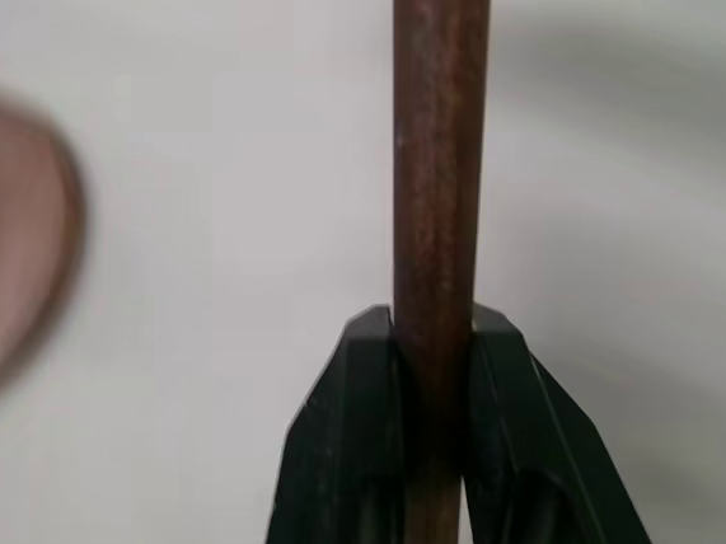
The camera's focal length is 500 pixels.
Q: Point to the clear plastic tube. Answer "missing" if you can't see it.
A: missing
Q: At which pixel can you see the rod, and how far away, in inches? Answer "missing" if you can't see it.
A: (439, 162), 2.7 inches
